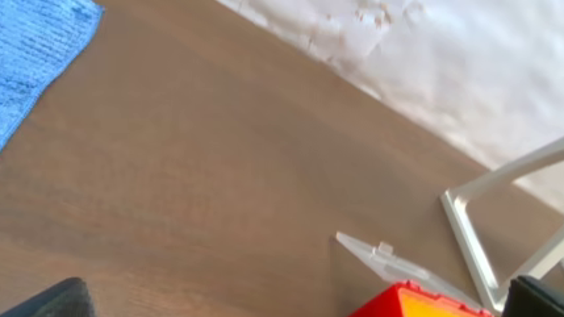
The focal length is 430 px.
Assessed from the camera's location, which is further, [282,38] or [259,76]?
[282,38]

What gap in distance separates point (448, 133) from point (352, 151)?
1.021 feet

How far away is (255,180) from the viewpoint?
37.6 centimetres

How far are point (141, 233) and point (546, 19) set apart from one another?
64.8cm

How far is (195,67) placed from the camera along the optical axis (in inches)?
17.07

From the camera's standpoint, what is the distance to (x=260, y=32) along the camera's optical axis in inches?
23.03

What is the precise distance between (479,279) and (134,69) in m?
0.423

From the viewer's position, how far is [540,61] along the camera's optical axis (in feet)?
2.181

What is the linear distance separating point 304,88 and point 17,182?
0.369m

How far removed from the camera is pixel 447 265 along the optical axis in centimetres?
47.3

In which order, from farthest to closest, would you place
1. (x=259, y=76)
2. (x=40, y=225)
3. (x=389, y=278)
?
(x=259, y=76) → (x=389, y=278) → (x=40, y=225)

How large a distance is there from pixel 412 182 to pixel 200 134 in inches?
12.11

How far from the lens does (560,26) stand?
2.066ft

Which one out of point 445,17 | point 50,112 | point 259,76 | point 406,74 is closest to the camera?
point 50,112

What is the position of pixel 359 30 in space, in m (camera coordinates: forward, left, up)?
(0.612, -0.113, 0.185)

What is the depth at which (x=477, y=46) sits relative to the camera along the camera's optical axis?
64.2cm

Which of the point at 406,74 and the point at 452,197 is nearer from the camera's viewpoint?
the point at 452,197

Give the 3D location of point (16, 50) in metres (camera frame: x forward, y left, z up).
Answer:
(0.307, 0.192, 0.078)

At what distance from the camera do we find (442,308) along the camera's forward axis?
310 mm

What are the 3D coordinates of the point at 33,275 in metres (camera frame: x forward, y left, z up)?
(0.221, 0.128, -0.060)

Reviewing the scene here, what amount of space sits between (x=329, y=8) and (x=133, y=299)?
473 mm

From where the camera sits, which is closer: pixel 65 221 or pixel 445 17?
pixel 65 221

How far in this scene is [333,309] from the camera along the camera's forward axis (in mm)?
330
